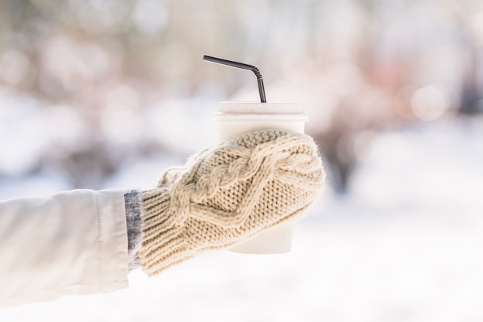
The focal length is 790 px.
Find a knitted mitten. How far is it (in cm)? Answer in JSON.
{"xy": [228, 196], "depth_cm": 74.3}
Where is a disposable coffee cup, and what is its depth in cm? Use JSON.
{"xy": [254, 122], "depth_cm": 75.3}
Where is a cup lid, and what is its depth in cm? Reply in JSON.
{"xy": [261, 107], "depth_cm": 74.6}
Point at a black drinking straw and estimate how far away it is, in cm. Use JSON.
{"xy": [243, 67], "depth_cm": 78.0}
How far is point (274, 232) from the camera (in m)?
0.761
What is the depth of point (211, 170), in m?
0.744
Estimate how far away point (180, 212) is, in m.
0.744
